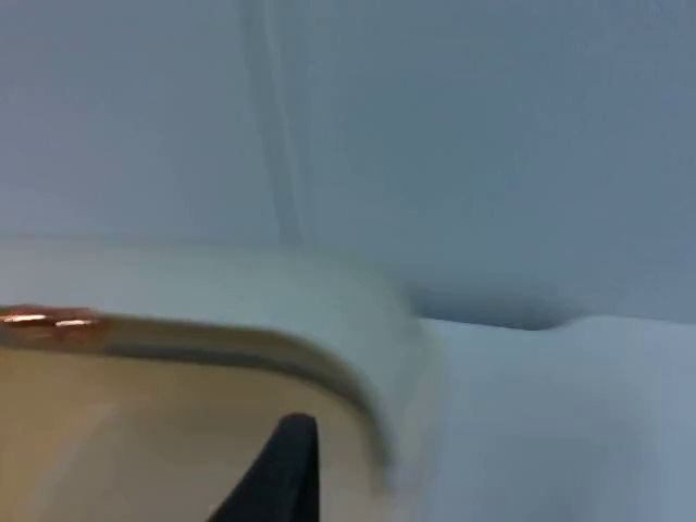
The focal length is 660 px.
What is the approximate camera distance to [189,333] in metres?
0.306

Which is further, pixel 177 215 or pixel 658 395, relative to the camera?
pixel 177 215

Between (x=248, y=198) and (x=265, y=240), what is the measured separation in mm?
55

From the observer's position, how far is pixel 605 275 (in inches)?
22.38

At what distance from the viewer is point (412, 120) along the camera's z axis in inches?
20.03

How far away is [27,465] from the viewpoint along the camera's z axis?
0.528 meters

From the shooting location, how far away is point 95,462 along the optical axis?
546mm

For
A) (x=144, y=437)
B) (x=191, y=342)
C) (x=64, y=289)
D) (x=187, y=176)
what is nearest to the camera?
(x=191, y=342)

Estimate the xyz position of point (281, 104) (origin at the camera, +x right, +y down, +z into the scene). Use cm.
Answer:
(-5.3, -14.2, 53.8)

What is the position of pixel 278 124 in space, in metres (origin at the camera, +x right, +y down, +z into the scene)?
(-0.056, -0.130, 0.553)

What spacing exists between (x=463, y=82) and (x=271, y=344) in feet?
0.889

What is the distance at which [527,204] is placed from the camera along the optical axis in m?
0.536

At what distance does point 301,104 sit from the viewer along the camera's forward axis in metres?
0.531

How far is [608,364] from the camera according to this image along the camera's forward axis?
56.0 centimetres

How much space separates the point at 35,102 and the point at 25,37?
70mm

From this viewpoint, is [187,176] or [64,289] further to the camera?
[187,176]

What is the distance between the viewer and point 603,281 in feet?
1.885

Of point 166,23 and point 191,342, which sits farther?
point 166,23

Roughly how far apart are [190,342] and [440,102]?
0.279 meters

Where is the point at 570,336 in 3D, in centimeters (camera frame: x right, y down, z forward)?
(19.7, 5.0, 58.7)

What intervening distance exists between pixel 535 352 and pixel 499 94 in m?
0.230

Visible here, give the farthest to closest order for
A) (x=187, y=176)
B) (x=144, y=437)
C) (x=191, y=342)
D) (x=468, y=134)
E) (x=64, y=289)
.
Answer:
1. (x=187, y=176)
2. (x=144, y=437)
3. (x=468, y=134)
4. (x=64, y=289)
5. (x=191, y=342)

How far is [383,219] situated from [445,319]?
0.140 m
